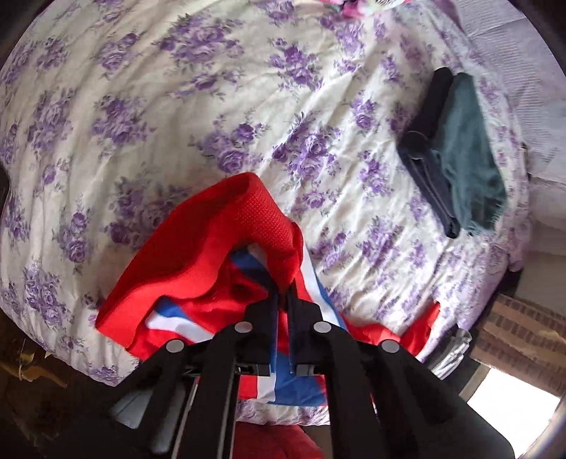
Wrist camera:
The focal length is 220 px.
Looking at this photo, would you say the spot at column 115, row 167 is nearer to the camera than the spot at column 203, row 348? Yes or no?
No.

Depth-wise, which is further back, the spot at column 324, row 250 or the spot at column 197, row 310?
The spot at column 324, row 250.

Need depth of the spot at column 239, row 126 from the camera. [meters]
0.156 metres.

Which of the two, the spot at column 210, row 276 or the spot at column 457, row 234, is further from the camera?
The spot at column 457, row 234.

Give the 3D distance separating the spot at column 210, row 276 and the spot at column 197, row 310. [meters]
0.041 metres.

Please determine how far apart the spot at column 203, row 348 and the spot at column 324, row 250 are. [meters]
0.177 metres.

